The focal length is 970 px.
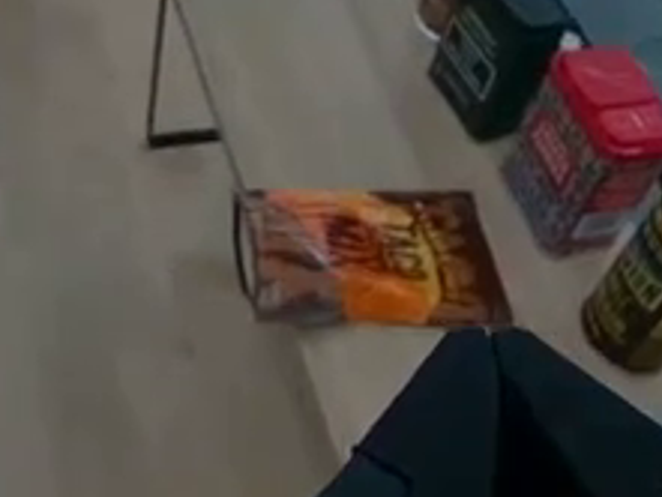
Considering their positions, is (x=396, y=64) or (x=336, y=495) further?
(x=396, y=64)

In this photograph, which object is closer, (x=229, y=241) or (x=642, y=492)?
(x=642, y=492)

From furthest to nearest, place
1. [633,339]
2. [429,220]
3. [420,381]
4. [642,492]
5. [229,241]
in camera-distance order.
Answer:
1. [229,241]
2. [429,220]
3. [633,339]
4. [420,381]
5. [642,492]

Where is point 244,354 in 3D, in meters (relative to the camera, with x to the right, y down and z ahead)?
(-0.050, 0.062, 0.583)

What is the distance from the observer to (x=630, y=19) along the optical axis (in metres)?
2.169

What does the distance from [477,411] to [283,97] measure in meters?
0.443

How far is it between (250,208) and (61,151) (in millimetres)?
259

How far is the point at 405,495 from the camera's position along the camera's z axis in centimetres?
6.7

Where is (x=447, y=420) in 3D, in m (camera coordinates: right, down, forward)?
(0.010, 0.014, 0.080)

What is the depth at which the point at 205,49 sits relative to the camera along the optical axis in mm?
526

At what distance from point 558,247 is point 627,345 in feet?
0.208

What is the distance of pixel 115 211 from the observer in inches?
24.74

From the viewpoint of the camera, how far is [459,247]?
471mm

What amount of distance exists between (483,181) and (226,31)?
0.165 m

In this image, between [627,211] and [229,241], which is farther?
[229,241]

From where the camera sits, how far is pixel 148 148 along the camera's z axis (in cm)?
66.7

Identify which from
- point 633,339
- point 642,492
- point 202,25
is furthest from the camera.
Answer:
point 202,25

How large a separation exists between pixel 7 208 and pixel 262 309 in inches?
10.66

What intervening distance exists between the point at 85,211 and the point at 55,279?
0.178 ft

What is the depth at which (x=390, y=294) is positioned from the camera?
43.6 centimetres

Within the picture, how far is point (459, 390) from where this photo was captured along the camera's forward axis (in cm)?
8.7

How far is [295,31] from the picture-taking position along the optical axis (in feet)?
1.796

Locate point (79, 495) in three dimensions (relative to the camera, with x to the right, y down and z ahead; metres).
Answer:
(-0.128, 0.127, 0.516)
